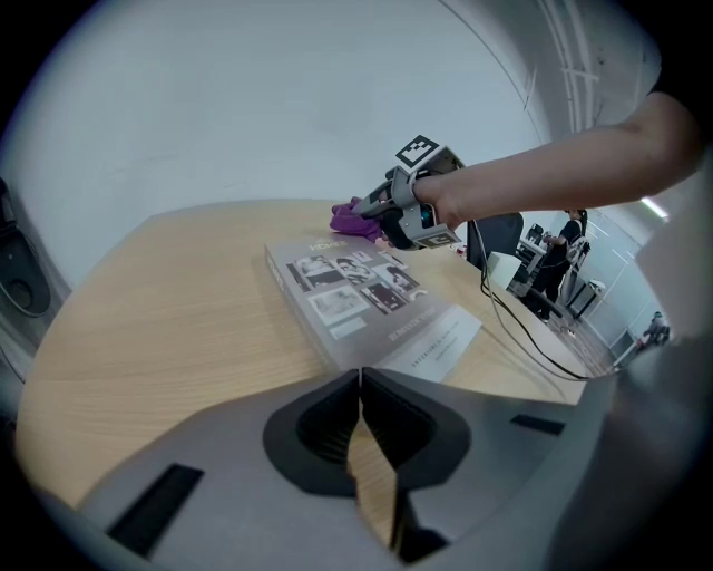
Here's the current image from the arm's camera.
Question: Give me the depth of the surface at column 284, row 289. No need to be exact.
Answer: Close to 19 centimetres.

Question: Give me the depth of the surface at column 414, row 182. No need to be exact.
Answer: Close to 20 centimetres.

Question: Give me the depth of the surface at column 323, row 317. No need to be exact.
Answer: Close to 15 centimetres.

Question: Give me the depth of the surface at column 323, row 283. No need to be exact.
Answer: Close to 18 centimetres.

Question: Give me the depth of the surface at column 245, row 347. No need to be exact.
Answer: Close to 14 centimetres.

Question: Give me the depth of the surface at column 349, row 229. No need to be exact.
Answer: Close to 29 centimetres.

